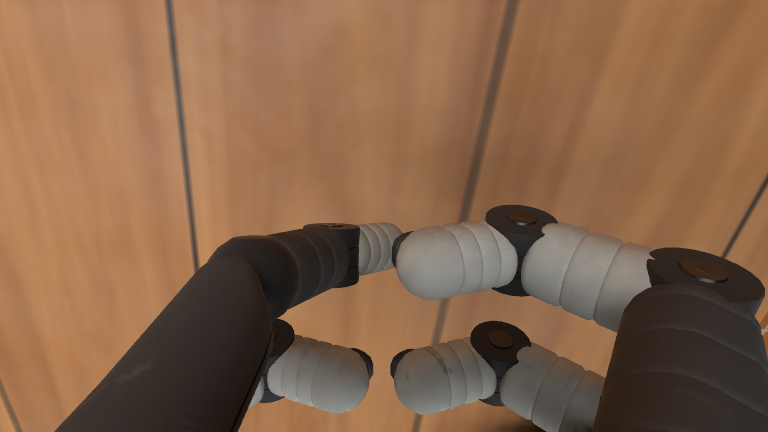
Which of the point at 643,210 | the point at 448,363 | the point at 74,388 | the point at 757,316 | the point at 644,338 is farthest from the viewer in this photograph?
the point at 74,388

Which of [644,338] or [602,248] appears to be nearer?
[644,338]

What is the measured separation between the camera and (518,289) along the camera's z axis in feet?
0.302

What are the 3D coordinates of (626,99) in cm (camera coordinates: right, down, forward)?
(10.0, -4.8, 16.7)

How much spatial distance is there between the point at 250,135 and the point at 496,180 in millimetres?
111

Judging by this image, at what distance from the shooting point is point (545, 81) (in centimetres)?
16.4

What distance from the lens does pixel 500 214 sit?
0.095 metres

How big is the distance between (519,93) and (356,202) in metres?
0.085

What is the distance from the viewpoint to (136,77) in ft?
0.549

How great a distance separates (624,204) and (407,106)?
111mm

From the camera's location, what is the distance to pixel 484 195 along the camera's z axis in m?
0.187

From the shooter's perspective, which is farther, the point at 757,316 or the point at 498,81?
the point at 757,316

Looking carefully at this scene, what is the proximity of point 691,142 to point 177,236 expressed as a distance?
0.240 metres

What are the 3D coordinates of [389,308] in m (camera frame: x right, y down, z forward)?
(0.003, 0.050, 0.217)

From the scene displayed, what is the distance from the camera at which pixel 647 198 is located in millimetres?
186

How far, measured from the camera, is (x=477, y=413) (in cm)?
25.2

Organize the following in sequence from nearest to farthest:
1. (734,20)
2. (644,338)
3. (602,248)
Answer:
(644,338), (602,248), (734,20)

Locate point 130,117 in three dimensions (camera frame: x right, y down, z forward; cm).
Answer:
(-10.9, -4.3, 17.5)

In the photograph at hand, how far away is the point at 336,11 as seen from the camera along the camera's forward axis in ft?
0.508

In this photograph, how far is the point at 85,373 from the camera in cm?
24.4

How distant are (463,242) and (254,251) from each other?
0.043 metres

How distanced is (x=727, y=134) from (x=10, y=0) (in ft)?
0.965

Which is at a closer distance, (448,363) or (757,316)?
(448,363)
